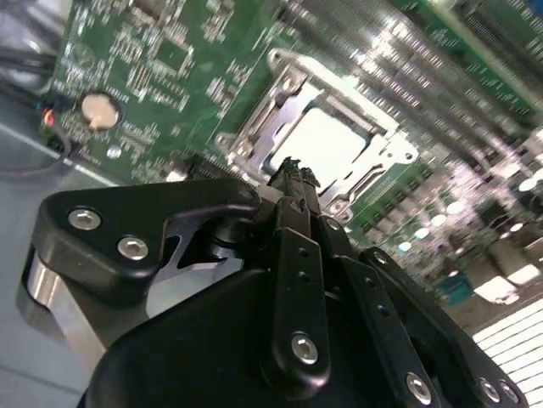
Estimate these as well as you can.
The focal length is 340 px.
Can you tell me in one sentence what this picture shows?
A black robotic gripper with metal bolts reaches over a computer motherboard, with its fingertips close to the processor socket.
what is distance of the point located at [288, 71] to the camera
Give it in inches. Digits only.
6.7
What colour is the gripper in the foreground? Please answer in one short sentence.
The gripper is mostly black.
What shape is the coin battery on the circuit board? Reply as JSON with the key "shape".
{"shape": "round"}
